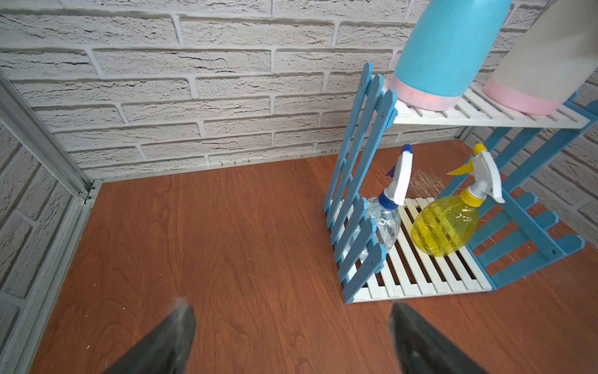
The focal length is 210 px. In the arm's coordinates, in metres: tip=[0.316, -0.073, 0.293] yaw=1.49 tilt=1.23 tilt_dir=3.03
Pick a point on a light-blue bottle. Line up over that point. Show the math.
Light-blue bottle: pixel (447, 48)
Going straight down, the gripper lands: below the picture
Error right in the picture ≈ 0.147 m
Error up in the picture ≈ 0.211 m
Picture right, in the arm's axes = (cos(yaw), sin(yaw)) = (cos(1.49), sin(1.49)) = (0.081, 0.997)
Picture up, in the arm's axes = (-sin(yaw), cos(yaw)) = (-0.997, 0.081)
Move = error right × picture right + error up × picture up = 0.147 × (0.081, 0.997) + 0.211 × (-0.997, 0.081) = (-0.198, 0.164) m
Target = tip + move = (0.316, -0.073) + (-0.198, 0.164) = (0.118, 0.091) m
Length of the move = √((-0.198)² + 0.164²) = 0.257 m
Lined up already (within 0.02 m)? 0.257 ≥ 0.02, so no
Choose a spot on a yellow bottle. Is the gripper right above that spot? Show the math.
Yellow bottle: pixel (445, 225)
Going straight down, the gripper lands: below the picture
Error right in the picture ≈ 0.293 m
Error up in the picture ≈ 0.197 m
Picture right, in the arm's axes = (cos(yaw), sin(yaw)) = (cos(1.49), sin(1.49)) = (0.081, 0.997)
Picture up, in the arm's axes = (-sin(yaw), cos(yaw)) = (-0.997, 0.081)
Move = error right × picture right + error up × picture up = 0.293 × (0.081, 0.997) + 0.197 × (-0.997, 0.081) = (-0.173, 0.308) m
Target = tip + move = (0.316, -0.073) + (-0.173, 0.308) = (0.143, 0.235) m
Length of the move = √((-0.173)² + 0.308²) = 0.353 m
Lined up (within 0.02 m)? 0.353 ≥ 0.02, so no
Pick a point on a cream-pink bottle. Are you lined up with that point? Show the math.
Cream-pink bottle: pixel (538, 69)
Going straight down, the gripper lands: below the picture
Error right in the picture ≈ 0.286 m
Error up in the picture ≈ 0.239 m
Picture right, in the arm's axes = (cos(yaw), sin(yaw)) = (cos(1.49), sin(1.49)) = (0.081, 0.997)
Picture up, in the arm's axes = (-sin(yaw), cos(yaw)) = (-0.997, 0.081)
Move = error right × picture right + error up × picture up = 0.286 × (0.081, 0.997) + 0.239 × (-0.997, 0.081) = (-0.215, 0.305) m
Target = tip + move = (0.316, -0.073) + (-0.215, 0.305) = (0.101, 0.232) m
Length of the move = √((-0.215)² + 0.305²) = 0.373 m
Lined up (within 0.02 m)? 0.373 ≥ 0.02, so no
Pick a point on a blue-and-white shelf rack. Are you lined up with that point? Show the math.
Blue-and-white shelf rack: pixel (476, 111)
Going straight down, the gripper lands: below the picture
Error right in the picture ≈ 0.227 m
Error up in the picture ≈ 0.219 m
Picture right, in the arm's axes = (cos(yaw), sin(yaw)) = (cos(1.49), sin(1.49)) = (0.081, 0.997)
Picture up, in the arm's axes = (-sin(yaw), cos(yaw)) = (-0.997, 0.081)
Move = error right × picture right + error up × picture up = 0.227 × (0.081, 0.997) + 0.219 × (-0.997, 0.081) = (-0.200, 0.244) m
Target = tip + move = (0.316, -0.073) + (-0.200, 0.244) = (0.116, 0.171) m
Length of the move = √((-0.200)² + 0.244²) = 0.315 m
Lined up (within 0.02 m)? 0.315 ≥ 0.02, so no
